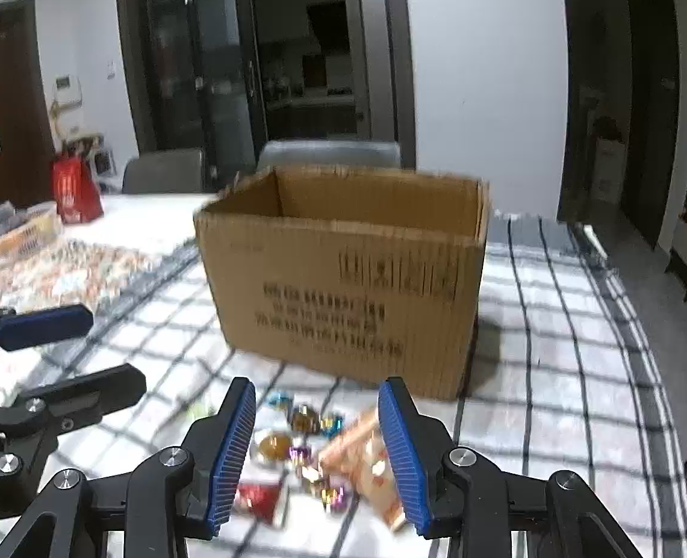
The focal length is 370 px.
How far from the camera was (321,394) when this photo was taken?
317 millimetres

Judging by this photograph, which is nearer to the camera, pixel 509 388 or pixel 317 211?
pixel 509 388

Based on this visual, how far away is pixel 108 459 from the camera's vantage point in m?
0.24

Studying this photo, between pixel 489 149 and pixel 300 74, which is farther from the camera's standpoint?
pixel 300 74

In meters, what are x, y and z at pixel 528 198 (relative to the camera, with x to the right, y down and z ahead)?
(0.740, -0.319, 1.329)

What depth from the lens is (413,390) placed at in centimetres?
30.2

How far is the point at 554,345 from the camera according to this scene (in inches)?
13.58

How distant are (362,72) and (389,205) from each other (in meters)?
1.46

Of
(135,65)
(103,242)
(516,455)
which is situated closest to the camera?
(516,455)

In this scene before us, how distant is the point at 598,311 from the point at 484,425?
244 mm

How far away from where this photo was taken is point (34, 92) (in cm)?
150.1

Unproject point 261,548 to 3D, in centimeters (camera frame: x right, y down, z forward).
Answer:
(-5.1, 17.8, 19.4)

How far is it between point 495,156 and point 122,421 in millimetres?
1422

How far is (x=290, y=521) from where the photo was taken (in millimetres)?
212

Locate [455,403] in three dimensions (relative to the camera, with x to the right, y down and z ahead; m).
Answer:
(0.098, 0.106, 0.298)

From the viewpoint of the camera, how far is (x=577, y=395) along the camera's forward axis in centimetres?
28.4

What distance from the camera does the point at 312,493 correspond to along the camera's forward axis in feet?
0.75

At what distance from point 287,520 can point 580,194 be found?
3708mm

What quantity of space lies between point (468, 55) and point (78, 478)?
1.47 metres

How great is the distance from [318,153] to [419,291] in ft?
2.15

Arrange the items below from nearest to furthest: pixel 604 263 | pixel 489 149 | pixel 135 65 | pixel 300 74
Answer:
pixel 604 263, pixel 489 149, pixel 135 65, pixel 300 74

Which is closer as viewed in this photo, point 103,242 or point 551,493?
point 551,493

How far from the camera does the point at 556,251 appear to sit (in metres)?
0.52
